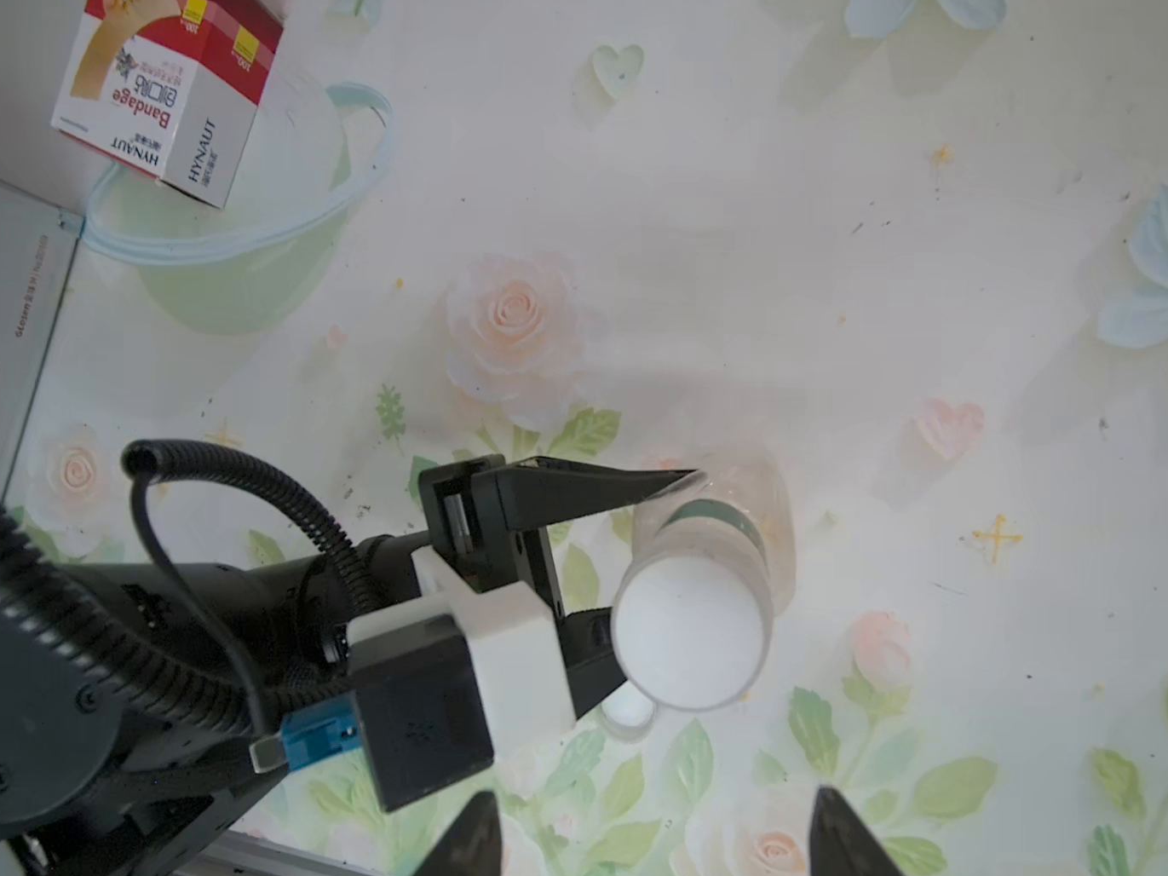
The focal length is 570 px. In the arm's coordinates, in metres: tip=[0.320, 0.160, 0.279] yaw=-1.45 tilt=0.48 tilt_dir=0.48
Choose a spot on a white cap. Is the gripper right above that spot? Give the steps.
White cap: pixel (690, 635)
Spot straight below the gripper: (690, 708)
Offset right in the image ≈ 0.000 m
Offset up in the image ≈ 0.016 m
Image right, in the arm's axes = (cos(yaw), sin(yaw)) = (cos(-1.45), sin(-1.45)) = (0.121, -0.993)
Image up, in the arm's axes = (-sin(yaw), cos(yaw)) = (0.993, 0.121)
Move = offset right × image right + offset up × image up = 0.000 × (0.121, -0.993) + 0.016 × (0.993, 0.121) = (0.016, 0.002) m
Target = tip + move = (0.320, 0.160) + (0.016, 0.002) = (0.336, 0.162) m
Distance to move = √(0.016² + 0.002²) = 0.016 m
Lined up (within 0.02 m)? 0.016 < 0.02, so yes
